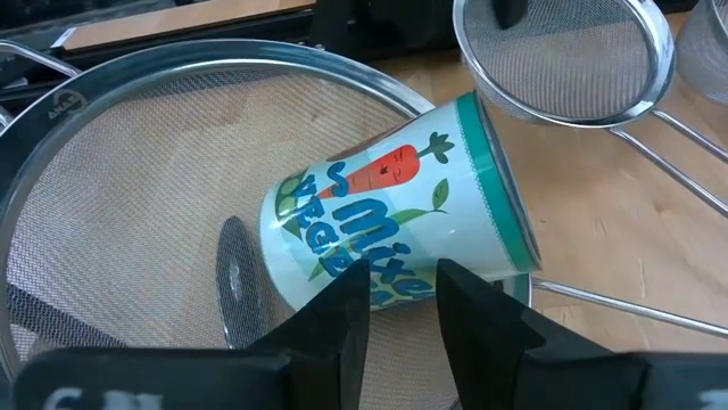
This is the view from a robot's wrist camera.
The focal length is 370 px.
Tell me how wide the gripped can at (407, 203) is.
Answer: 59 millimetres
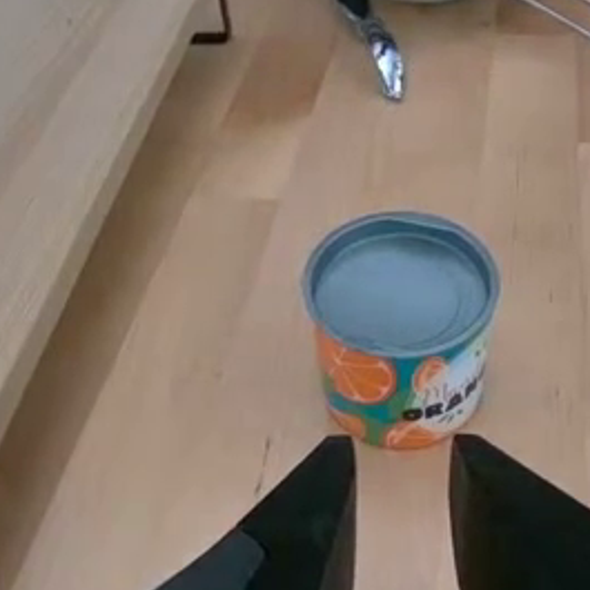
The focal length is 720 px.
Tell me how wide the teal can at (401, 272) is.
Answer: 55 millimetres
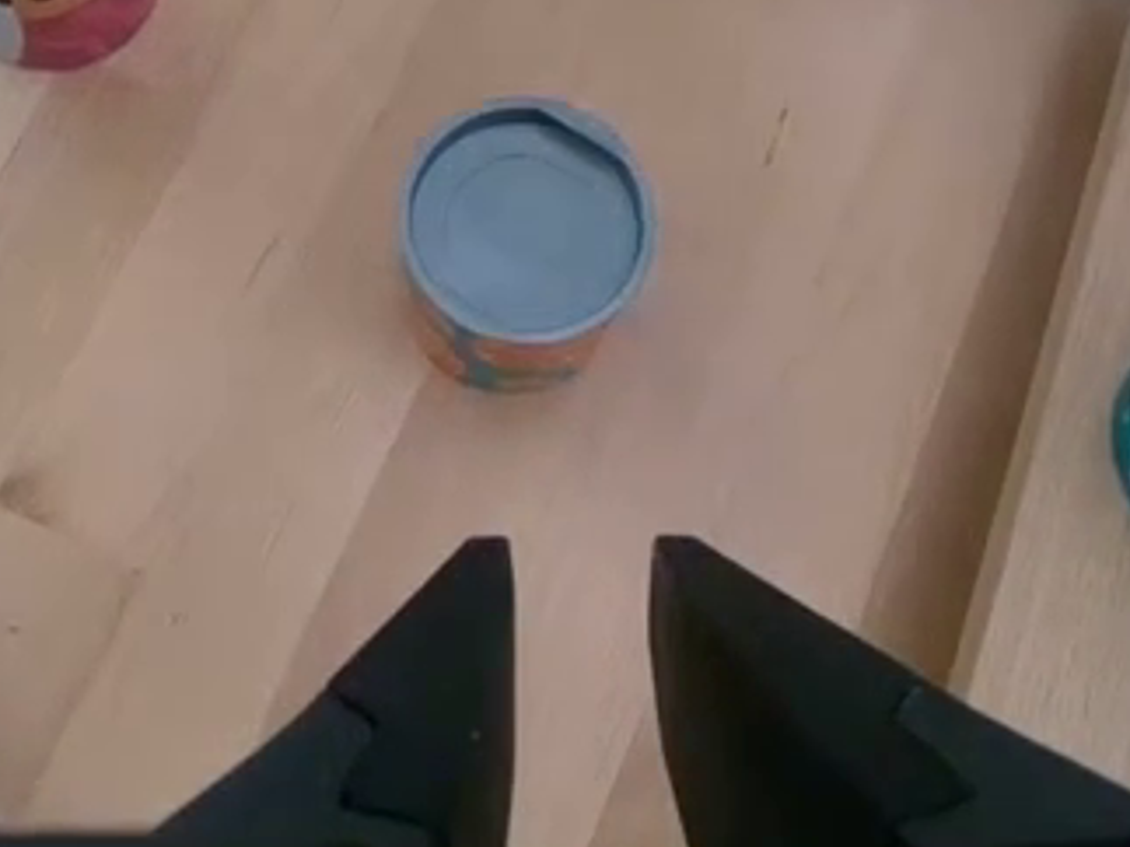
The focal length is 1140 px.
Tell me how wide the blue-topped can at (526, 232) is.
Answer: 62 millimetres
